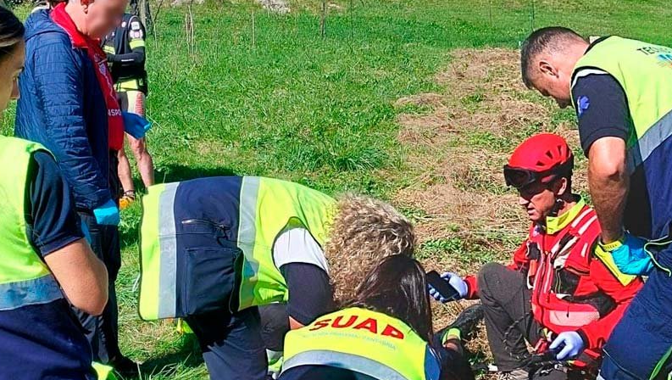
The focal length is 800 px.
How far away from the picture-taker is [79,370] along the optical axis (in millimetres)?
2080

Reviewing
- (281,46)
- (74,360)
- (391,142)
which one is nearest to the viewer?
(74,360)

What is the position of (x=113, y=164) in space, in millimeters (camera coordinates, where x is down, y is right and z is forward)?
(-134, -1192, 4271)

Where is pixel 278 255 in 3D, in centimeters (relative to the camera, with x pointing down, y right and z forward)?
(24, -21, 297)

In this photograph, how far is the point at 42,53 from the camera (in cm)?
348

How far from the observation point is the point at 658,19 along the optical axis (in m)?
27.6

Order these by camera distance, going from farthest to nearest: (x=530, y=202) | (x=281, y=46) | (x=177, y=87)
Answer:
1. (x=281, y=46)
2. (x=177, y=87)
3. (x=530, y=202)

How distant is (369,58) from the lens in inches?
546

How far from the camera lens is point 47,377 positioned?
2.01 meters

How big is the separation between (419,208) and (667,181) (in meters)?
3.84

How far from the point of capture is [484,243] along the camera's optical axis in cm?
584

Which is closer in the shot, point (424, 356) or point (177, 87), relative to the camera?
point (424, 356)

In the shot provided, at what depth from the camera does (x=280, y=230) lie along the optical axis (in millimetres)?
3002

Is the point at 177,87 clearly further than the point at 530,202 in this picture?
Yes

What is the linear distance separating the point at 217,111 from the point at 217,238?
6.72 m

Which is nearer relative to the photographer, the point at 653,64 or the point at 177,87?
the point at 653,64

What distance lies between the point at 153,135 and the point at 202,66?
3.72 meters

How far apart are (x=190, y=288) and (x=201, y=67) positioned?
9.44 metres

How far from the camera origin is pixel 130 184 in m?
6.67

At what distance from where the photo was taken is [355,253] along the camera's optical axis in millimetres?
2771

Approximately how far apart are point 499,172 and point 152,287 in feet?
16.4

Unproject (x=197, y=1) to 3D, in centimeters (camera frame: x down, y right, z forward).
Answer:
(-605, -446, 2572)

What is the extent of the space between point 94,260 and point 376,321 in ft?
2.79
